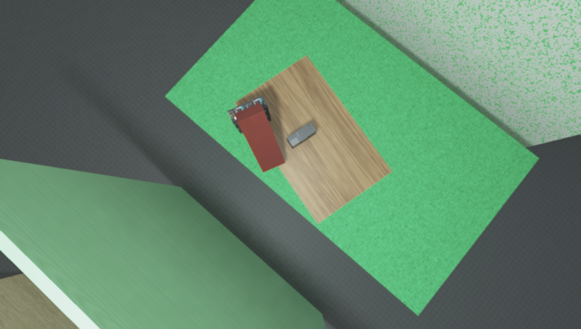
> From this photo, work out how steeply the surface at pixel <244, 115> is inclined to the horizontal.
38 deg
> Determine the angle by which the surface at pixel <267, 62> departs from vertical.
90 deg
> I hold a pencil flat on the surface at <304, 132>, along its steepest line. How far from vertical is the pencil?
89 deg
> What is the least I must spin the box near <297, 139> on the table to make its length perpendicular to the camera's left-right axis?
60 deg
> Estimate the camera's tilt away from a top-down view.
7 deg
